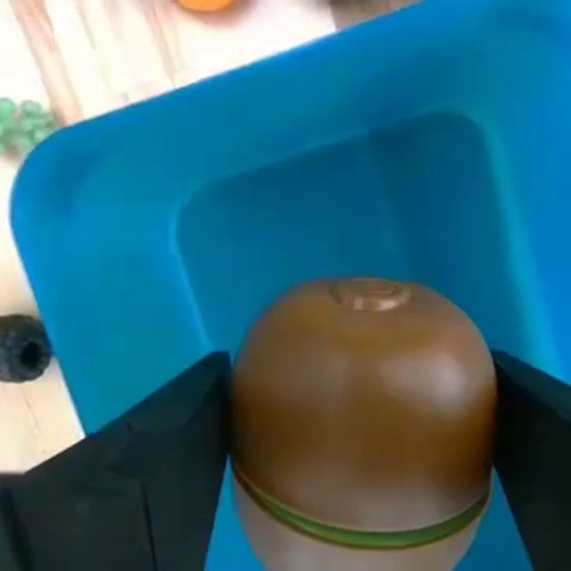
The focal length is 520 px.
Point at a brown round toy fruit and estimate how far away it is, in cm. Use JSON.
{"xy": [364, 381], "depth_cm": 8.0}
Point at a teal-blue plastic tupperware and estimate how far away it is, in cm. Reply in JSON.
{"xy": [414, 151], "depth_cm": 16.1}
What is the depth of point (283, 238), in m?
0.170
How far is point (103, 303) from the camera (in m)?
0.131
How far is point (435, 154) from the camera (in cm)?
16.1
